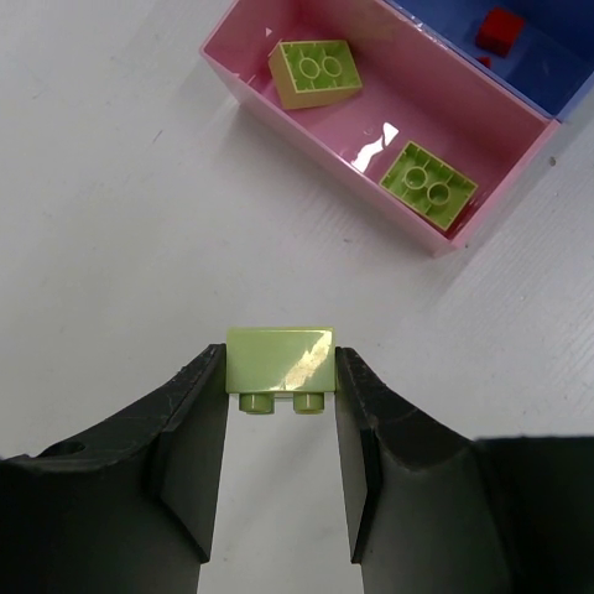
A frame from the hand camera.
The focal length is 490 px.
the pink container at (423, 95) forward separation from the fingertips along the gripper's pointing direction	19.5 cm.
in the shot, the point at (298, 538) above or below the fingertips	Below.
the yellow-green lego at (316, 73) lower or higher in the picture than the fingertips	Higher.
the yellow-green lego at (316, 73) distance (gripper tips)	20.5 cm.
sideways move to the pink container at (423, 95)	8.1 cm to the right.
